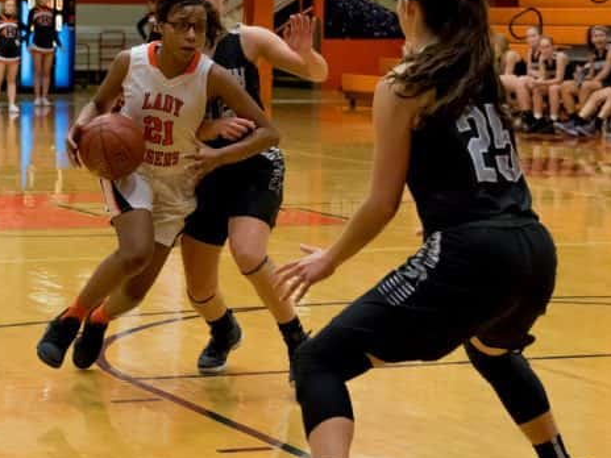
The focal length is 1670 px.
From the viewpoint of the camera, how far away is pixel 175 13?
627 centimetres

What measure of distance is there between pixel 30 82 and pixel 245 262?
25.6 m

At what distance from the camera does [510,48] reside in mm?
25373

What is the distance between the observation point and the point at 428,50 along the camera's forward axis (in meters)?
4.47

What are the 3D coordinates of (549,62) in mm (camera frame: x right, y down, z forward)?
(3243, -2212, 22117)

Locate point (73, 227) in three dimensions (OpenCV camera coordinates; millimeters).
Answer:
(-1633, -14, 11757)

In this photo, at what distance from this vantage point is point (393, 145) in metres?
4.42

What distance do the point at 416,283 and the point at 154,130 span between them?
2.27 m

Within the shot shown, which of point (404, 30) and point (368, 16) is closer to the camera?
point (404, 30)

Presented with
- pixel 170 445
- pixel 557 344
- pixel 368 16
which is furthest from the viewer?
pixel 368 16

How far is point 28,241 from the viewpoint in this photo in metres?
10.9

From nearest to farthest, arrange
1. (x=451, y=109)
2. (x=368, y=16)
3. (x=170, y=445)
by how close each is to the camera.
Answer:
(x=451, y=109)
(x=170, y=445)
(x=368, y=16)

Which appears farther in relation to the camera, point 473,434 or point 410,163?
point 473,434

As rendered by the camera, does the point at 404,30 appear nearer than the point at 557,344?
Yes

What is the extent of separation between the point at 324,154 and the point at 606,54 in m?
4.84

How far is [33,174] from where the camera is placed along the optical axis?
15495 mm

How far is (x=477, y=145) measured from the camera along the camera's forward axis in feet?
14.7

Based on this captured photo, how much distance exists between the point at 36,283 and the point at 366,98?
20208 millimetres

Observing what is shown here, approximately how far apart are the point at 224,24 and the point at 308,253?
229 centimetres

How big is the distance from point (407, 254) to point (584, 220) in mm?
2347

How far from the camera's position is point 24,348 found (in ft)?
24.2

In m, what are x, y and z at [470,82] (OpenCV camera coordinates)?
(0.44, -0.39, 4.46)

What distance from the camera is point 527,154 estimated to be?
60.7 ft
